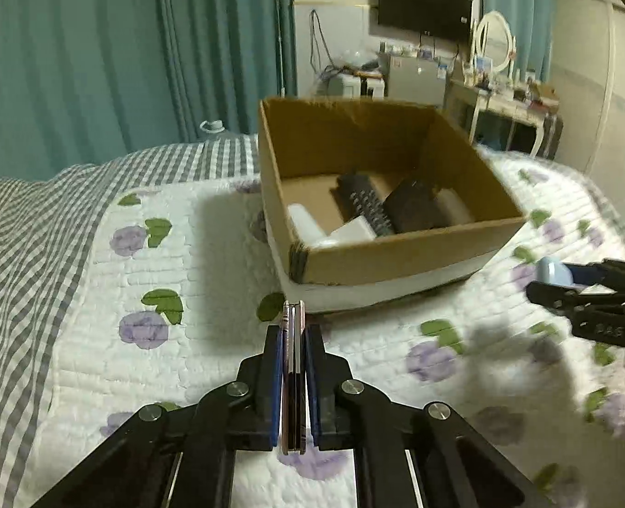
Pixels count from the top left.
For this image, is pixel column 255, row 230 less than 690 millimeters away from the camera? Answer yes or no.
yes

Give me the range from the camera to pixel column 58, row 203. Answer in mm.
about 331 millimeters

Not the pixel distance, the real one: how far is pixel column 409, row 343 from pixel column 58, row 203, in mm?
about 553 millimeters

